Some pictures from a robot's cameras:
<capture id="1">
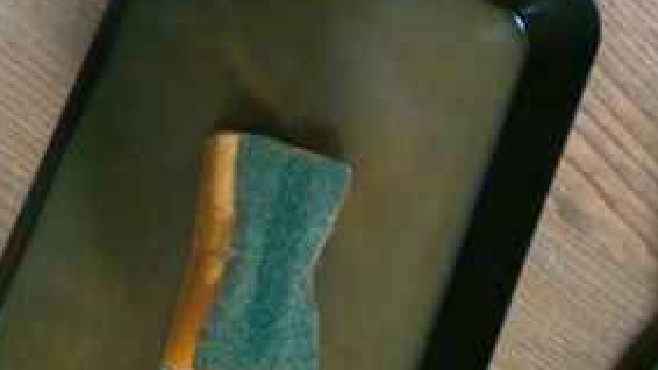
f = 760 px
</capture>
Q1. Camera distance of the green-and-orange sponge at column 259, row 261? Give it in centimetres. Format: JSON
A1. {"result_cm": 27.5}

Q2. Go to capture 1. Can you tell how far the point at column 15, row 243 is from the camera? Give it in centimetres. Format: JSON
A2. {"result_cm": 25.5}

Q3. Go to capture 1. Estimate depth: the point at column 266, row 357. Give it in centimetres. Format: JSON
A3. {"result_cm": 27.5}

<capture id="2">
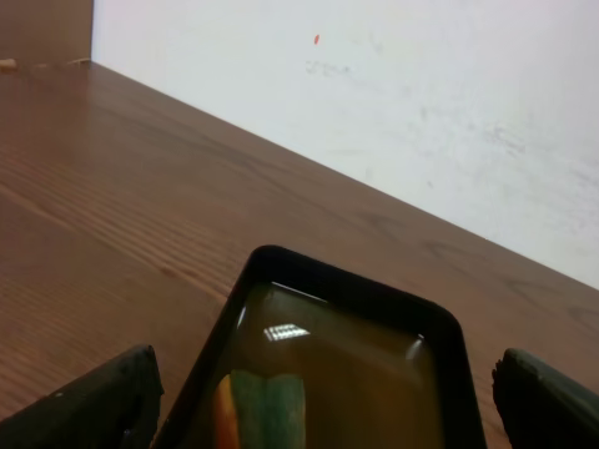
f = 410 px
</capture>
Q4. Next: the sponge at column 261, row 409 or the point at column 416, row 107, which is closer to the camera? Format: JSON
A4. {"result": "sponge at column 261, row 409"}

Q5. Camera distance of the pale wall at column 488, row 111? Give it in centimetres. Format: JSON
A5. {"result_cm": 52.0}

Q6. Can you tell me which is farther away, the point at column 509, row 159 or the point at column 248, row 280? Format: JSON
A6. {"result": "point at column 509, row 159"}

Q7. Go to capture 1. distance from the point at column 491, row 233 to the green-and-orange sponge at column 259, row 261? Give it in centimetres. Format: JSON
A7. {"result_cm": 10.9}

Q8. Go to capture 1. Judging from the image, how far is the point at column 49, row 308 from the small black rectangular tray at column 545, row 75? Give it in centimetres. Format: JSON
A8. {"result_cm": 22.8}

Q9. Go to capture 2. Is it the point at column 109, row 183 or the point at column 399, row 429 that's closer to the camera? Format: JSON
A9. {"result": "point at column 399, row 429"}

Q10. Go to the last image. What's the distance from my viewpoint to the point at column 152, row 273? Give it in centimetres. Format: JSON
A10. {"result_cm": 34.0}

